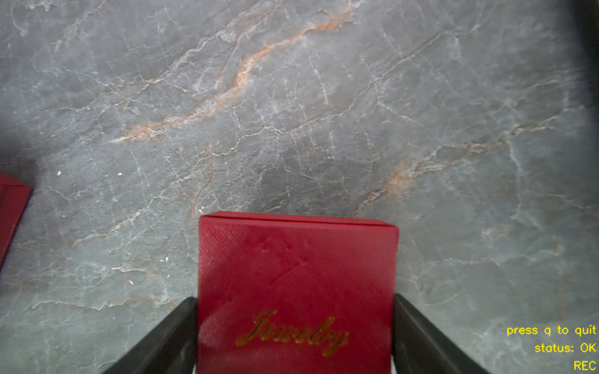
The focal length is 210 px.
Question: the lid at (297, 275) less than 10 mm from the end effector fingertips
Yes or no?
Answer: no

